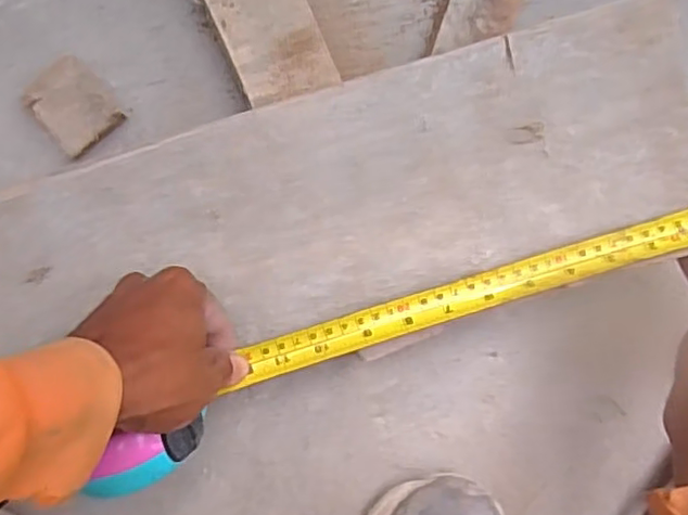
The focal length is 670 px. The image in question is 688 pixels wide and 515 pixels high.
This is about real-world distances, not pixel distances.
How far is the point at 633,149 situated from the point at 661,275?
0.441 feet

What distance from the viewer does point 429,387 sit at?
478 mm

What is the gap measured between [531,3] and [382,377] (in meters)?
0.279

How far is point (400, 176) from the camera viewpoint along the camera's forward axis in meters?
0.408

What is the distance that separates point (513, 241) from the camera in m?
0.424

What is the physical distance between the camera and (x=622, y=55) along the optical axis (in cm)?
40.9

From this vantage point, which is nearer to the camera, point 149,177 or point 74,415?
point 74,415

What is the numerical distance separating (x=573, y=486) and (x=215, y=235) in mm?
316

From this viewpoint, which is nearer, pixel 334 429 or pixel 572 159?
pixel 572 159

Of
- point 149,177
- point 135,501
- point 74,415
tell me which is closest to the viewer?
point 74,415

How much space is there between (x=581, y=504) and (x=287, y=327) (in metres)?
0.263

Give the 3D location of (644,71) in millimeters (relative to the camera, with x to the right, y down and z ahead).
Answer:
(173, -108, 413)

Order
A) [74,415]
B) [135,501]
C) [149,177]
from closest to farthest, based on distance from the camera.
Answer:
[74,415] → [149,177] → [135,501]

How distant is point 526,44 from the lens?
399mm

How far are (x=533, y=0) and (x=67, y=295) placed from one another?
37.2 centimetres

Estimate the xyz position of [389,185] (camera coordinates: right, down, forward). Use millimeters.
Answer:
(26, -43, 408)

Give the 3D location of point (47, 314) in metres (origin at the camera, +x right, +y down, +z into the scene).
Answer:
(-0.185, 0.036, 0.403)

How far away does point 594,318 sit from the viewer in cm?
50.9

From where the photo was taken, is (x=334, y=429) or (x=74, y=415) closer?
(x=74, y=415)

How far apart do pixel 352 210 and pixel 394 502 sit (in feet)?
0.644

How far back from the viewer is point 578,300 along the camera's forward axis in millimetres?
505

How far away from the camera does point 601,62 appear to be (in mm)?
408

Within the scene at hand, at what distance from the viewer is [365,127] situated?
15.67 inches
